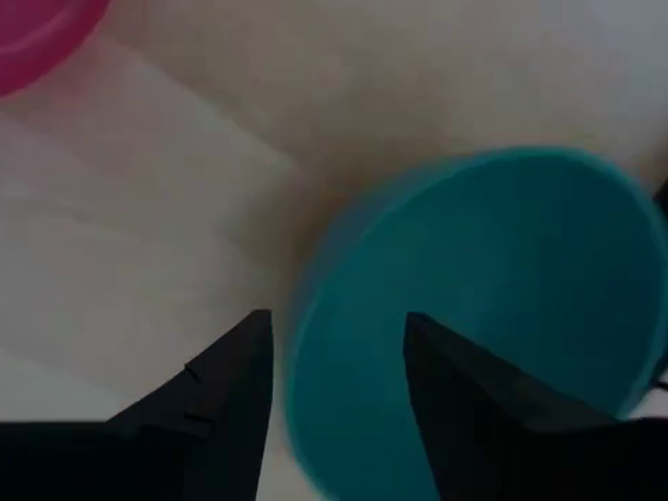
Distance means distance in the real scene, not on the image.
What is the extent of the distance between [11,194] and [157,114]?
6.6 cm

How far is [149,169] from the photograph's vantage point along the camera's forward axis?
18.4cm

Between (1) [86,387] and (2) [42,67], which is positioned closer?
(2) [42,67]

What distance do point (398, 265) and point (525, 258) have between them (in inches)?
2.37

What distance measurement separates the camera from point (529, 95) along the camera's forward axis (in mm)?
228

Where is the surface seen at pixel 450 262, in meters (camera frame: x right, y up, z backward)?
(0.060, -0.006, -0.241)

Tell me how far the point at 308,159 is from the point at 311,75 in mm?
35

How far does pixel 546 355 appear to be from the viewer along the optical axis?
0.226 meters

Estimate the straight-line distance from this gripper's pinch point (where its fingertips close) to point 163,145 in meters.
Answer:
0.120

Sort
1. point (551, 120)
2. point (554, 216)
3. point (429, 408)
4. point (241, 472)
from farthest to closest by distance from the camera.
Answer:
point (551, 120), point (554, 216), point (429, 408), point (241, 472)

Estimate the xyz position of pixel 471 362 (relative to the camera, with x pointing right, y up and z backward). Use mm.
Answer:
(24, -20, -81)

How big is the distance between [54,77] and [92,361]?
0.410ft

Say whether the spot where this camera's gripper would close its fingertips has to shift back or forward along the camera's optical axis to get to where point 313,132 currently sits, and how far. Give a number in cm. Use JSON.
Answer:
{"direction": "forward", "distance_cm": 9.1}

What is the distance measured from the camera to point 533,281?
226mm

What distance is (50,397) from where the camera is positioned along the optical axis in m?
0.203

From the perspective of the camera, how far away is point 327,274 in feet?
0.490

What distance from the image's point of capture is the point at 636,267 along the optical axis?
19.6 centimetres

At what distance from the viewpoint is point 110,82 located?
0.553ft

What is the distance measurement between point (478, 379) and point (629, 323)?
0.167 m

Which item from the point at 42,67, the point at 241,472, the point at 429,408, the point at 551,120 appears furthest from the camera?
the point at 551,120

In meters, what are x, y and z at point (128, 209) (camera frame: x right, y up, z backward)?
(-0.088, 0.018, -0.186)

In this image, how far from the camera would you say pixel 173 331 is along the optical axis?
0.211m

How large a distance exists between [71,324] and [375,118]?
0.166 m

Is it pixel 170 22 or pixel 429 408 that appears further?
pixel 170 22

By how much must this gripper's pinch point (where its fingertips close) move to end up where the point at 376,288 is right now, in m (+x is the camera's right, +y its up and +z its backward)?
(0.020, -0.001, -0.127)

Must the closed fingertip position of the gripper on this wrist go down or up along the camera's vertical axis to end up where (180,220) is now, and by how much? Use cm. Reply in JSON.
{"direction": "up", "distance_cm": 3.2}

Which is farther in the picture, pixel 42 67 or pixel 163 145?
pixel 163 145
